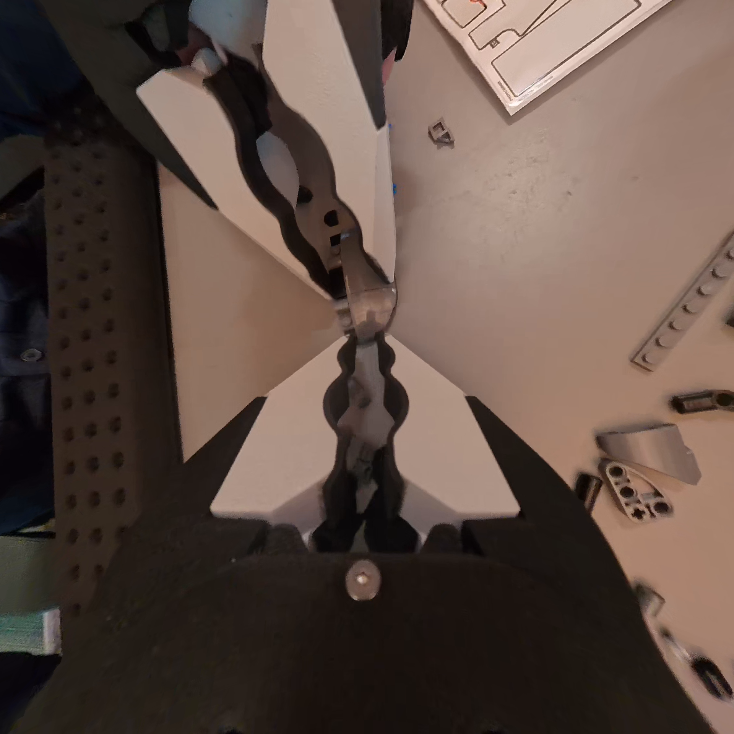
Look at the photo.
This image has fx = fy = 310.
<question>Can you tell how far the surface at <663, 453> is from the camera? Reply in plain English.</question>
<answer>Roughly 116 mm from the viewpoint.</answer>
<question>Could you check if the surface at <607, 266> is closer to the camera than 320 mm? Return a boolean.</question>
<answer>true</answer>
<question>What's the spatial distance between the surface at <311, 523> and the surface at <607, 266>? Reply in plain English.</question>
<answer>156 mm or so.</answer>
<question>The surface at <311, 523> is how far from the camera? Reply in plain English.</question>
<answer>Looks like 71 mm.</answer>
